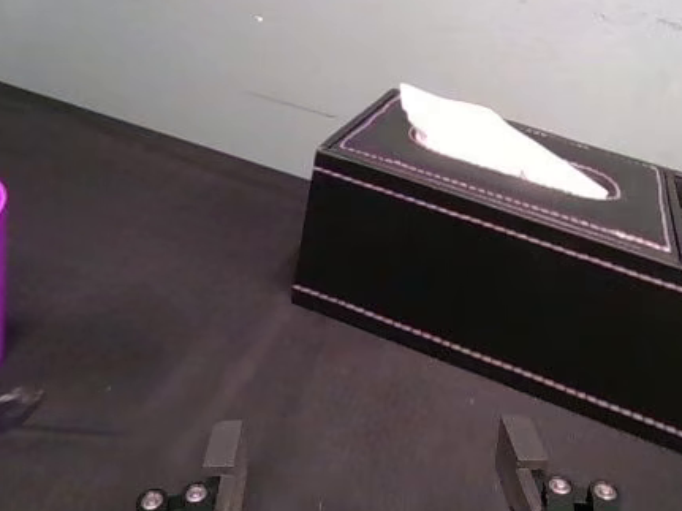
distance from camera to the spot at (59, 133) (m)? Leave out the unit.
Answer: 0.474
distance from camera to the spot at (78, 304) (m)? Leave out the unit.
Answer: 0.319
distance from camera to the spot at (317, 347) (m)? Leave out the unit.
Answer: 0.325
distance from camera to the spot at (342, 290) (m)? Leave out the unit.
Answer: 0.335
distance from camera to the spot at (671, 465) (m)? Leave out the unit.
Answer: 0.300
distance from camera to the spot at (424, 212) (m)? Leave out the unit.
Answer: 0.295
